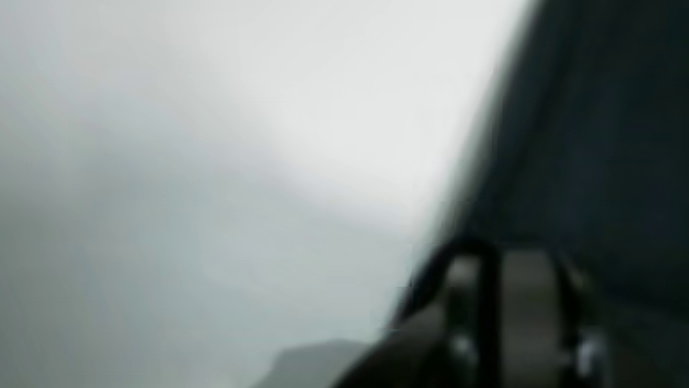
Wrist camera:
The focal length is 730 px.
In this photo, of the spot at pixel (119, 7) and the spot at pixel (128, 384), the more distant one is the spot at pixel (119, 7).
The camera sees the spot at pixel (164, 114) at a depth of 20 centimeters.
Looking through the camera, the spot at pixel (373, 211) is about 19 centimeters away.
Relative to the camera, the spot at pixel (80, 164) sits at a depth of 20 centimeters.
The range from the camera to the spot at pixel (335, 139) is 20 centimeters.
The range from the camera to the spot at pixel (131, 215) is 20 centimeters.
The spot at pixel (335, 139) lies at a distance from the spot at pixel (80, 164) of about 6 centimeters.
